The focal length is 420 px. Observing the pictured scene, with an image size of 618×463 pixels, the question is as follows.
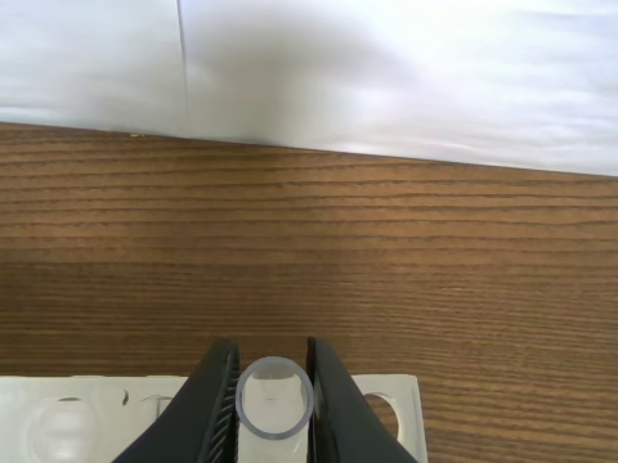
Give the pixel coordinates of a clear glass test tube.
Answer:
(273, 395)

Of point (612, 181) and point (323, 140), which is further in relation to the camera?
point (612, 181)

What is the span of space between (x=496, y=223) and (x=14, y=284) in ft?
0.907

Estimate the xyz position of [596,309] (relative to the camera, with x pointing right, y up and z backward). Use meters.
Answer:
(0.170, -0.046, -0.265)

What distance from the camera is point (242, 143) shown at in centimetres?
25.9

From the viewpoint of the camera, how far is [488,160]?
28.2cm

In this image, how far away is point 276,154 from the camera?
0.260 metres

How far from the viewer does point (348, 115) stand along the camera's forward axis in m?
0.239

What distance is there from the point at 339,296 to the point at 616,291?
175 millimetres

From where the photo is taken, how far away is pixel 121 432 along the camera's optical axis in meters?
0.170

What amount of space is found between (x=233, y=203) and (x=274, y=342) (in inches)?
3.21

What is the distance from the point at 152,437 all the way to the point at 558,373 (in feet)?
0.806

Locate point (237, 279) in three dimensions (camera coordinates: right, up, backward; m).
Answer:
(-0.039, -0.026, -0.224)

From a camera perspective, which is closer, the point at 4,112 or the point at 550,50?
the point at 550,50

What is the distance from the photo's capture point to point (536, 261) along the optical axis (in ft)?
0.883

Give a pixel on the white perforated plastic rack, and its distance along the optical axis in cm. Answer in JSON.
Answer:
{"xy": [30, 418], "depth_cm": 16.7}

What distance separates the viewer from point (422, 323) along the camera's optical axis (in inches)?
9.36

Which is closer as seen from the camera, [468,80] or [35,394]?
[35,394]

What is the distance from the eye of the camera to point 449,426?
219 mm
